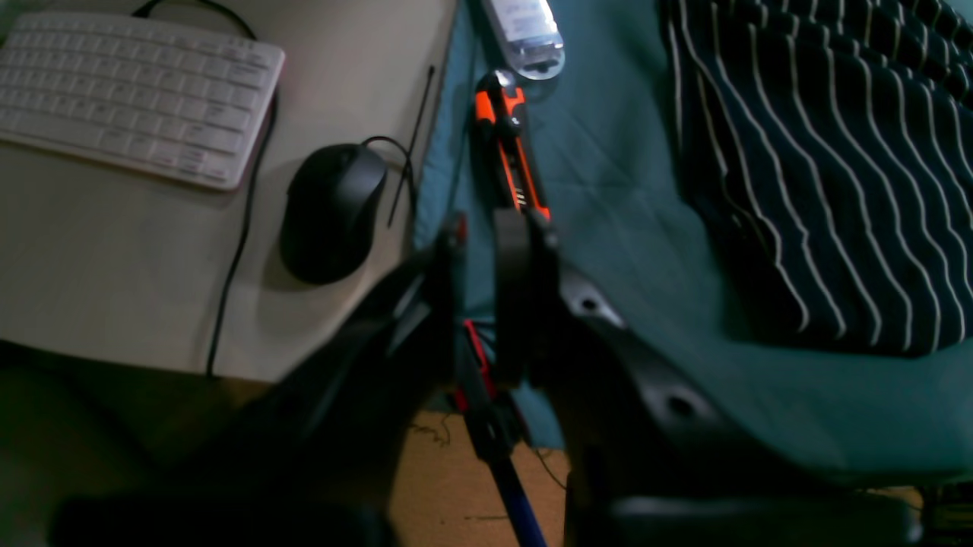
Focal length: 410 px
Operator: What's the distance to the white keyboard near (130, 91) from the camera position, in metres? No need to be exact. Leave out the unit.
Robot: 0.32
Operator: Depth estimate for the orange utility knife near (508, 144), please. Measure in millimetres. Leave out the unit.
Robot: 313
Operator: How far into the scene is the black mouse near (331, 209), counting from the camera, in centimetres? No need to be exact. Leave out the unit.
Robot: 28
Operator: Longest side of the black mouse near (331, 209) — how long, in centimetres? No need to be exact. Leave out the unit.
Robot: 10
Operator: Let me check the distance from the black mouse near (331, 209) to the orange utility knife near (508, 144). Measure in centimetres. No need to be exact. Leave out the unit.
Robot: 14
